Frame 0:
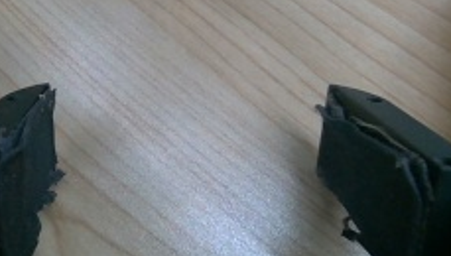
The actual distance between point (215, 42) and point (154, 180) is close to 5 centimeters.
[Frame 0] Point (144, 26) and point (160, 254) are 7 centimeters apart.
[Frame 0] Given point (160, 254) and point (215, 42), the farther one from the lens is point (215, 42).
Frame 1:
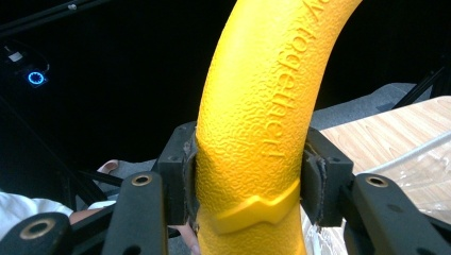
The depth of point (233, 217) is 8 centimeters.
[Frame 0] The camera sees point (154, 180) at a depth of 11 centimeters.
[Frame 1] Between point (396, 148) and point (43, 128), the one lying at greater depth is point (43, 128).
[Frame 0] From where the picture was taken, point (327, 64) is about 13 centimeters away.
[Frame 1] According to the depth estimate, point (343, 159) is 7 centimeters from the camera.
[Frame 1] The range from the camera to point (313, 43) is 7 centimeters.
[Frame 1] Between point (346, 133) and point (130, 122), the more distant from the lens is point (130, 122).
